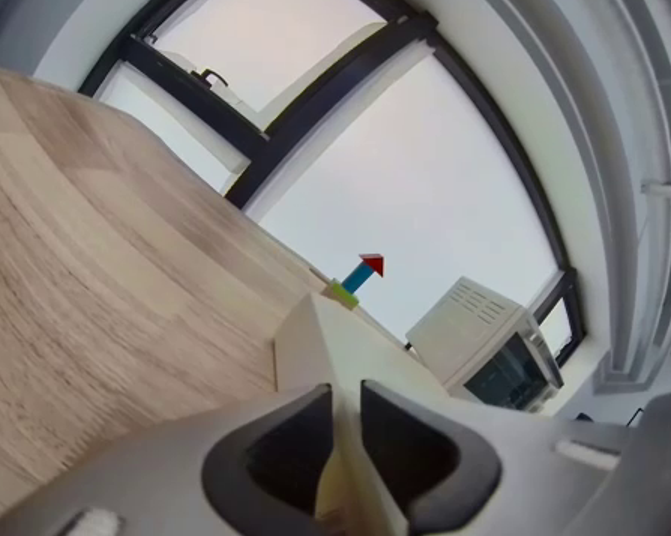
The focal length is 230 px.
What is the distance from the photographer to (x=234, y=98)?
0.713 m

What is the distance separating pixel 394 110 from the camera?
791 mm

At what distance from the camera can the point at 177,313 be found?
139mm

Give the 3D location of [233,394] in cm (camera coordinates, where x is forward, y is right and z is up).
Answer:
(12.2, -6.3, -7.8)

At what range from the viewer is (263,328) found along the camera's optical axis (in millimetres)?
207

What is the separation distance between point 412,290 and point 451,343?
0.522m

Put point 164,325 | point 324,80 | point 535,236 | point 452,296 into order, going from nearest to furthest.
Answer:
point 164,325 < point 452,296 < point 324,80 < point 535,236

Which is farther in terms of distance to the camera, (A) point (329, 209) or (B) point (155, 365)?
(A) point (329, 209)

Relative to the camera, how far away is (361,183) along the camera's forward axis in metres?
0.853

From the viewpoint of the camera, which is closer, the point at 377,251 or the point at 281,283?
the point at 281,283

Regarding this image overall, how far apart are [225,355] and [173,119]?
970 mm

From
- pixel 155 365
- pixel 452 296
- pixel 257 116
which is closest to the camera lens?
pixel 155 365

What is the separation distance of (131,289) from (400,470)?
17.9cm

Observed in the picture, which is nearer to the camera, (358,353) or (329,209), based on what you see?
(358,353)

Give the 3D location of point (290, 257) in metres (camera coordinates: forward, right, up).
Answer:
(0.493, -0.099, 0.024)

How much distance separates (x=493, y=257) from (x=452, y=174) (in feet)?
1.570

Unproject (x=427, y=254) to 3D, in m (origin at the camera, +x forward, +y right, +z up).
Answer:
(0.960, 0.405, 0.061)

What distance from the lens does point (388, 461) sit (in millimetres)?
74

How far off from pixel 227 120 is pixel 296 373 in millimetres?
865

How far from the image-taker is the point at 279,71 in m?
0.700

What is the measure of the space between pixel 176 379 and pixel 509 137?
132.8 centimetres

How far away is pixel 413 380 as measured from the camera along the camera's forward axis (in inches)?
7.10

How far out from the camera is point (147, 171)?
0.858 ft
